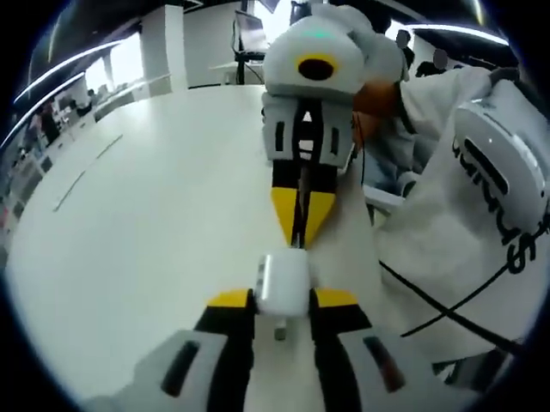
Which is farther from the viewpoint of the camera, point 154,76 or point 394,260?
point 154,76

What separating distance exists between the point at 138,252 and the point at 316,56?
231 millimetres

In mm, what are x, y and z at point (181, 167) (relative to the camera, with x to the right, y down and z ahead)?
(-143, -55, 237)

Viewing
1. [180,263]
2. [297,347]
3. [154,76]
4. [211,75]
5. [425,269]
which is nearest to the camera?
[297,347]

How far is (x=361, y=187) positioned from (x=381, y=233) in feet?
0.612

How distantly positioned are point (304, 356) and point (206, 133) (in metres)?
0.364

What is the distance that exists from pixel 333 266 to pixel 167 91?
433.2 centimetres

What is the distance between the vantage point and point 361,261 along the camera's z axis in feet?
0.511

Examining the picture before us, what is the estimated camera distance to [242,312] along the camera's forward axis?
7.7 centimetres

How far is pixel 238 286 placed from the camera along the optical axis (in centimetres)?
13.7

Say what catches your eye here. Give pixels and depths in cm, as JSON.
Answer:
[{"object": "white desk", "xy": [146, 223], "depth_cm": 16.9}, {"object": "white charger adapter", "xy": [283, 283], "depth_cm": 10.4}]

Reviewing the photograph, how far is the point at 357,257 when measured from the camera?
6.24 inches

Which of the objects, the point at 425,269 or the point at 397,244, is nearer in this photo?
the point at 425,269

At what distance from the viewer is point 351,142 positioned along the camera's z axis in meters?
0.136

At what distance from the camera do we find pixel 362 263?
15.4cm

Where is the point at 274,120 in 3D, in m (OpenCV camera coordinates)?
(-0.003, -0.069, 0.138)

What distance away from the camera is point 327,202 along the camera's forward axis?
14.1cm

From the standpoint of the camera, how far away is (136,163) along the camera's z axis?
24.7 centimetres
